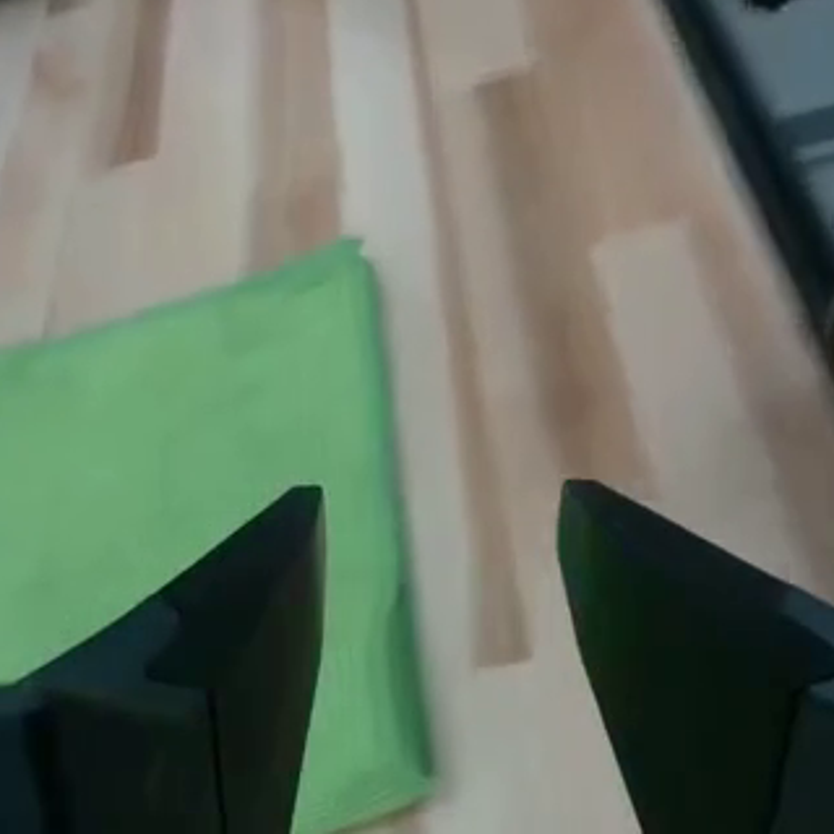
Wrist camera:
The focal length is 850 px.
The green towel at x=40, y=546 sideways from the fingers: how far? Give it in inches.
Left by 4.7 in
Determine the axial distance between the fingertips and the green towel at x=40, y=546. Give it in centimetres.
15.2 cm
